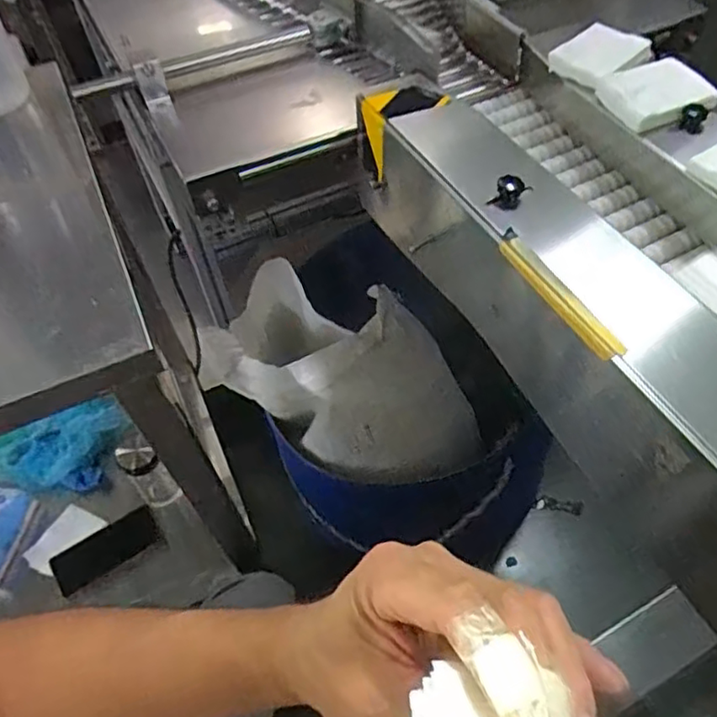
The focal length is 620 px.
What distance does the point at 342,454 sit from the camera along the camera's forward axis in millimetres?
912

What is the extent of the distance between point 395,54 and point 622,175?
352 millimetres

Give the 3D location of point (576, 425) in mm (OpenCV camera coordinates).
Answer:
(404, 124, 1136)

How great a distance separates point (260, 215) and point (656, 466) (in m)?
0.85

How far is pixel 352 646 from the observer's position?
26.7 centimetres

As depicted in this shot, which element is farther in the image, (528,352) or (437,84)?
(528,352)

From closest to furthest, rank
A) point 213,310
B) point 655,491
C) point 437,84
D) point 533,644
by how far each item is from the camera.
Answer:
point 533,644 → point 437,84 → point 655,491 → point 213,310

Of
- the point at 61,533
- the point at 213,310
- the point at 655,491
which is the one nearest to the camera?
the point at 61,533

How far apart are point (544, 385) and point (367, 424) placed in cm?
41.6

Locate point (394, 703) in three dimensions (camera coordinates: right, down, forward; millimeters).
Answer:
(15, 141, 256)

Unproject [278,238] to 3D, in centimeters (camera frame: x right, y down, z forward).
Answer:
(-15.1, -23.0, 119.2)

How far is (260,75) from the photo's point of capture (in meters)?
0.81

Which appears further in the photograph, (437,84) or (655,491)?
(655,491)

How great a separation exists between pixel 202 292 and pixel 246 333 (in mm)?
294

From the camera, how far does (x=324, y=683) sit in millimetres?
278

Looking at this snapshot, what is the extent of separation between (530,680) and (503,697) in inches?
0.44

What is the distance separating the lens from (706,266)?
558 mm

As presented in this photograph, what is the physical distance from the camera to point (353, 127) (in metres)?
0.71

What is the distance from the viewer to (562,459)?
1169 millimetres

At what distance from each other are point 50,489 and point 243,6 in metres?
0.85

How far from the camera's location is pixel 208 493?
851mm

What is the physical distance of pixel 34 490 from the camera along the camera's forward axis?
1035mm

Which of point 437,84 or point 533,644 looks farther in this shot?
point 437,84
